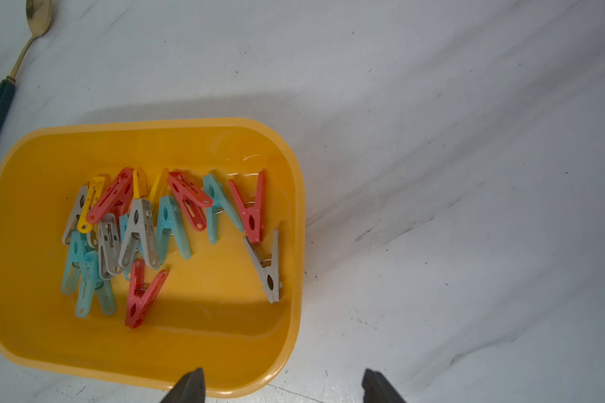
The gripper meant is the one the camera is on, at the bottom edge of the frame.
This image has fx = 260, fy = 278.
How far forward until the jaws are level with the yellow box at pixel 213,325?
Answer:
Approximately 111 mm.
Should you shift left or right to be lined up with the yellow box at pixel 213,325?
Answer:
Left.
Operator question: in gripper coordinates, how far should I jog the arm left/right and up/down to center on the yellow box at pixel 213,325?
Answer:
Left by 65 mm, down by 80 mm.
